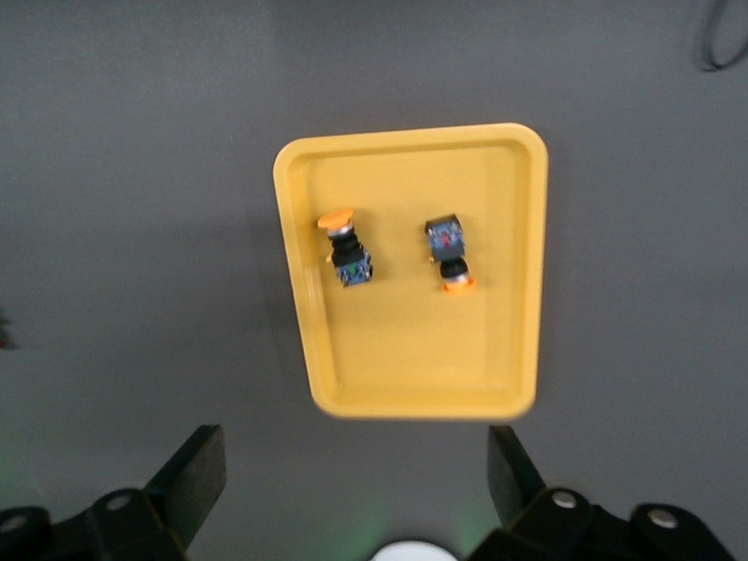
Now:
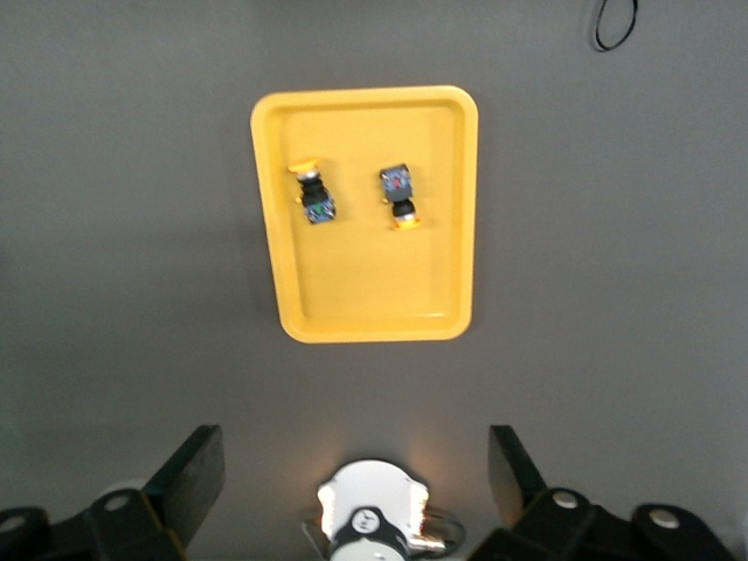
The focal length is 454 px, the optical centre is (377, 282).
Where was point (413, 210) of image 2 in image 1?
[465, 271]
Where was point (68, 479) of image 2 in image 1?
hidden
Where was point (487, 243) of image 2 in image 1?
[557, 307]
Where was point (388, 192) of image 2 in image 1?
[435, 250]
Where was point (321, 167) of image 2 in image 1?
[357, 220]
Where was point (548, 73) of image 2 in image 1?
[639, 101]
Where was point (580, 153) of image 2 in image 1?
[679, 199]
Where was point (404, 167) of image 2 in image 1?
[455, 220]
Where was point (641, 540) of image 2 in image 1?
on the gripper
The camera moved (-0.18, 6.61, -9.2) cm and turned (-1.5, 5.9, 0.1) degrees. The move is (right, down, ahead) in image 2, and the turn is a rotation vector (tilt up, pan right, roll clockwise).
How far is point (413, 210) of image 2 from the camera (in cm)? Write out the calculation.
Match in image 1: (465, 271)
Lens distortion: small
With the camera's turn undone = (465, 271) rotated by (1.5, -5.9, -0.1) degrees = (417, 259)
Shift in y = 259 − 210 = 49 px
Pixels from centre = 259 − 282 = -23 px
Depth = (focal length × move down − pixels from centre × move ahead) ÷ shift = (454 × 6.61 − (-23) × (-9.2)) ÷ 49 = (3000.94 − 211.6) ÷ 49 = 2789.34 ÷ 49 = 56.9 cm
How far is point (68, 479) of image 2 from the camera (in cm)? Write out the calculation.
Match in image 1: hidden, so can't triangulate
Estimated depth ≈ 81.2 cm
